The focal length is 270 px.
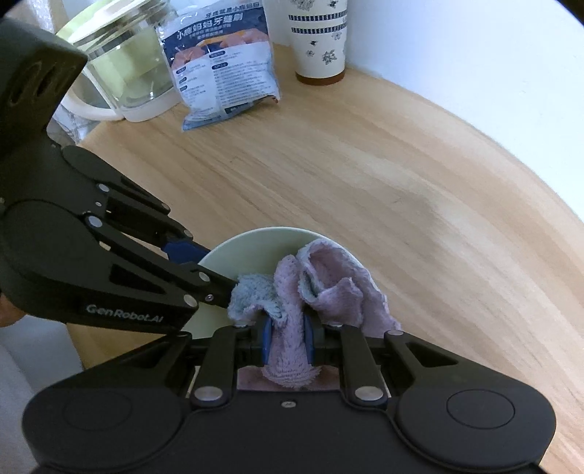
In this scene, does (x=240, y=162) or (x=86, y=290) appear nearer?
(x=86, y=290)

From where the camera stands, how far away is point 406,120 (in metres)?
0.273

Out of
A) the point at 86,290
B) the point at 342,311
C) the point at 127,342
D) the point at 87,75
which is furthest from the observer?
the point at 87,75

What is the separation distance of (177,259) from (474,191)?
0.277m

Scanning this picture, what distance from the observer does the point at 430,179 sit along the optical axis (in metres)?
0.239

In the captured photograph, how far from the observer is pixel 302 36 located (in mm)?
247

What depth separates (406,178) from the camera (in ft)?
0.799

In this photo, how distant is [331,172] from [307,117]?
0.090 metres

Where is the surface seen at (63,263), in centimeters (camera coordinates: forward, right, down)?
(6.7, -7.3, 0.3)

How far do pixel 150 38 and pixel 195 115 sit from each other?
145 mm

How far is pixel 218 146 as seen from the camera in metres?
0.299

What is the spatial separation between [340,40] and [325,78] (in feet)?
0.200

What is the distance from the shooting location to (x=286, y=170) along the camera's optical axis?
0.268 metres

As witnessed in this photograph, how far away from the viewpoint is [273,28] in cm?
34.4

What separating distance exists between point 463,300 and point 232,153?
0.905ft

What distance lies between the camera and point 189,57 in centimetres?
25.6

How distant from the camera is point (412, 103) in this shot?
282 mm

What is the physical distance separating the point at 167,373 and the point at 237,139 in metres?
0.288

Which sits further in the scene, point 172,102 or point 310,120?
point 172,102

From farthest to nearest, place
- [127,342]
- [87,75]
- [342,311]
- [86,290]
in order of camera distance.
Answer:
[87,75], [127,342], [342,311], [86,290]

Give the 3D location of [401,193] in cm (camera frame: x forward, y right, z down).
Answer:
(23.8, 10.8, -5.6)

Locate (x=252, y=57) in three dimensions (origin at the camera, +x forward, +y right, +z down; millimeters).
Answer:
(262, -40, -232)
